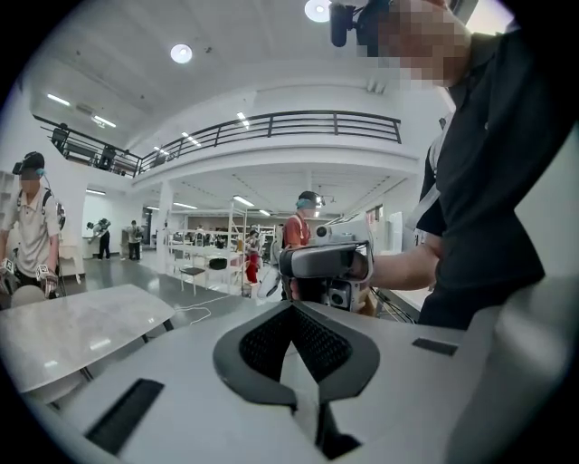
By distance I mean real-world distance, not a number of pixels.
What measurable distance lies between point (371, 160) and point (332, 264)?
8.101 ft

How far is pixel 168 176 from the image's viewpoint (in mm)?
2636

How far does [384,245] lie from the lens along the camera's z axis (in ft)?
7.682

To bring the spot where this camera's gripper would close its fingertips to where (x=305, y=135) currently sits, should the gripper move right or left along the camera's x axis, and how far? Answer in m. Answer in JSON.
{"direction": "right", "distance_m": 0.285}

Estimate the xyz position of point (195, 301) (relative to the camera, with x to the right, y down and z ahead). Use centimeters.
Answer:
(-156.6, 115.5, 188.8)

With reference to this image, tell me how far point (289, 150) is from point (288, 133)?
579mm

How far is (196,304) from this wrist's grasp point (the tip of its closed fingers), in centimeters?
253.0

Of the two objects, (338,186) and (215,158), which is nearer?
(215,158)

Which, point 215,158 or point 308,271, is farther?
point 215,158

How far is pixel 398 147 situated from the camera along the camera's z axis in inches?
68.48

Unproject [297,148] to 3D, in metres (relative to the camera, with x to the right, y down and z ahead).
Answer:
(0.130, -1.413, 2.081)

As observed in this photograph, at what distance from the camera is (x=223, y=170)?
2448 millimetres

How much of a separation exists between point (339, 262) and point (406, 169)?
107.43 inches

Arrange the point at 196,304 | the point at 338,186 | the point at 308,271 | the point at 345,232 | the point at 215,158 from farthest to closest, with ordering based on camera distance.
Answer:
1. the point at 338,186
2. the point at 215,158
3. the point at 196,304
4. the point at 345,232
5. the point at 308,271

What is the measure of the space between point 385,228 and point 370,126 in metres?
2.065

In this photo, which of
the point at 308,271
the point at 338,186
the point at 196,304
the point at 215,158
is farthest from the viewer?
the point at 338,186

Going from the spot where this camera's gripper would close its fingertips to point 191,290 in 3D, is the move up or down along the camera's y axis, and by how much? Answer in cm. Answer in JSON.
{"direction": "down", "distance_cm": 108.0}

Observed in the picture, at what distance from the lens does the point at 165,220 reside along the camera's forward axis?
2766mm

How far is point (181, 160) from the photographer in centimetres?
247.7

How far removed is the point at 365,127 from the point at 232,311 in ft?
13.225

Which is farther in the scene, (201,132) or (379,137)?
(201,132)

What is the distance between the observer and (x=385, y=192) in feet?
9.686

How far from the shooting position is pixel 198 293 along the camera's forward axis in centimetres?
218.3

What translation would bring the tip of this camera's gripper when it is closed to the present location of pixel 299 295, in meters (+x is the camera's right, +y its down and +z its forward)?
(0.008, 0.042, 0.083)

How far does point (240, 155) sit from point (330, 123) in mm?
1847

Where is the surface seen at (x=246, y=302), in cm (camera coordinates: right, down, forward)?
(-73.7, 120.1, 214.7)

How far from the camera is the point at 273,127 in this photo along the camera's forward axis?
2.375 meters
